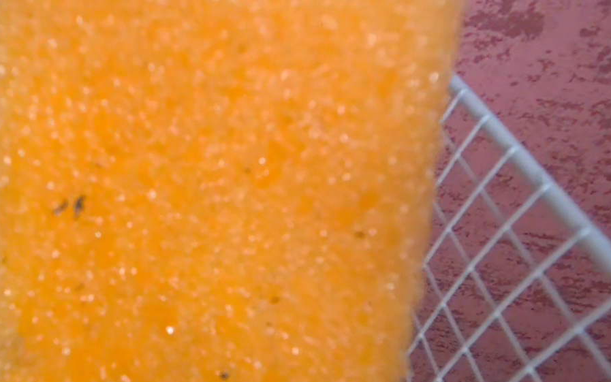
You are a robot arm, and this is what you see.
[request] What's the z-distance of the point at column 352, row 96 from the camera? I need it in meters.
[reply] Its depth is about 0.065 m.
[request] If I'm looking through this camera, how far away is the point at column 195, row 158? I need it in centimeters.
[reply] Around 6.0 cm.
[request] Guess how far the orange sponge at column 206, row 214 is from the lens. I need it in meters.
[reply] Depth: 0.061 m.
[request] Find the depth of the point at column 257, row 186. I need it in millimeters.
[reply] About 63 mm from the camera.
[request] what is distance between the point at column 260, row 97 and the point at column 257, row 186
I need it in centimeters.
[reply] About 1.1 cm.
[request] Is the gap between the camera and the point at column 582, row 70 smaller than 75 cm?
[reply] Yes.
